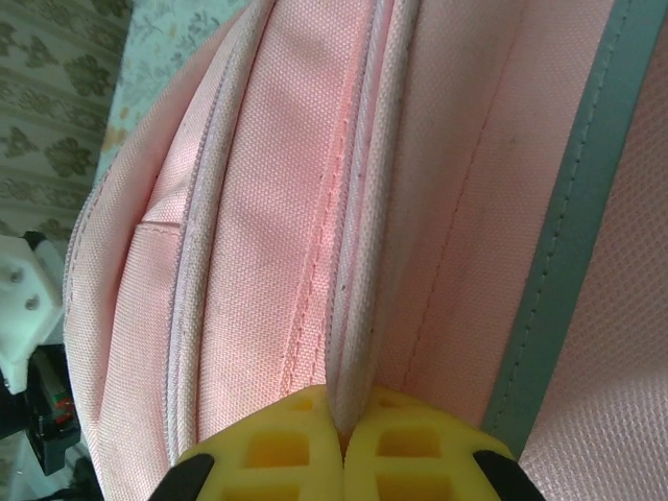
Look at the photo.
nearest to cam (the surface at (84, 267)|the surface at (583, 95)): The surface at (583, 95)
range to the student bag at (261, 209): 98 millimeters
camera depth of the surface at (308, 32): 94 millimeters
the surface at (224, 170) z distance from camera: 99 millimeters
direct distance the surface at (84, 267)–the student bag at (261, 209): 64 millimeters
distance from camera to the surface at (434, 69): 79 millimeters
